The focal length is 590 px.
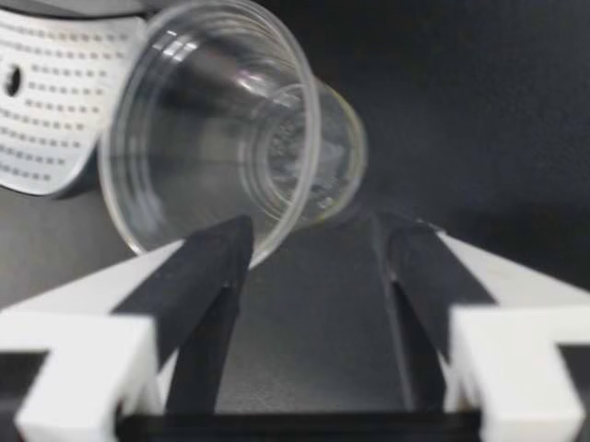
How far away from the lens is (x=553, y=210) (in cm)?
19.5

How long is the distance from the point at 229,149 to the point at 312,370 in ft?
0.327

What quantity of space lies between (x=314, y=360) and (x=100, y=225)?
0.482 ft

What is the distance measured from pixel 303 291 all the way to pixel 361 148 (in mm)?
64

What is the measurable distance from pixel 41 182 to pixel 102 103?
56 millimetres

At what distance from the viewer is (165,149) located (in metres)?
0.231

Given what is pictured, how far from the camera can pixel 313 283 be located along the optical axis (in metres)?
0.246

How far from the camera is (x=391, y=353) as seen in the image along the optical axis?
0.225 meters

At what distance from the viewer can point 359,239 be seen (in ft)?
0.769

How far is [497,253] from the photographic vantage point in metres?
0.206

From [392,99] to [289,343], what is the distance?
0.110m

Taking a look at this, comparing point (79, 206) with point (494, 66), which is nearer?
point (494, 66)

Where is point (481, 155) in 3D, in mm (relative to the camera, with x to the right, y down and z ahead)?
(67, -26, 208)

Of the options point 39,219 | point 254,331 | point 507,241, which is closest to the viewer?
point 507,241

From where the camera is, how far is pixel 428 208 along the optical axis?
0.718 ft

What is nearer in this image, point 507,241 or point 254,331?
point 507,241

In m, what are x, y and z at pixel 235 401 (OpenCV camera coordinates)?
(-0.026, 0.079, 0.268)

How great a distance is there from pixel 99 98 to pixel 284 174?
0.328 feet

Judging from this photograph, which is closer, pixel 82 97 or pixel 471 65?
pixel 471 65

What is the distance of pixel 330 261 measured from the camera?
24.2 cm

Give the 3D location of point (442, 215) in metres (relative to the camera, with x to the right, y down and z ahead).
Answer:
(0.055, -0.005, 0.216)

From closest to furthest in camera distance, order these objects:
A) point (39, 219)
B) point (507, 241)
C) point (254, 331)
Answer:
1. point (507, 241)
2. point (254, 331)
3. point (39, 219)

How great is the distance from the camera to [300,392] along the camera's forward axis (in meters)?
0.248
